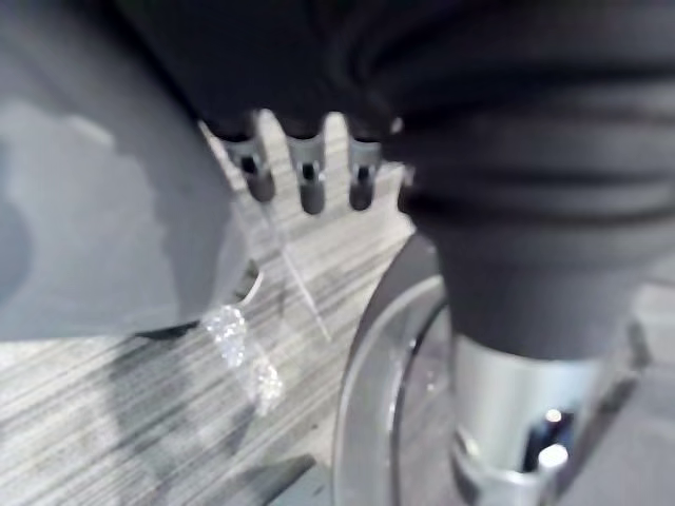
The range from the camera to the spot at pixel (319, 261) is 597 mm.
In this image, the spot at pixel (96, 258) is behind the spot at pixel (6, 212) by roughly 24 mm.
The spot at pixel (597, 481) has a depth from the camera of 158 mm.
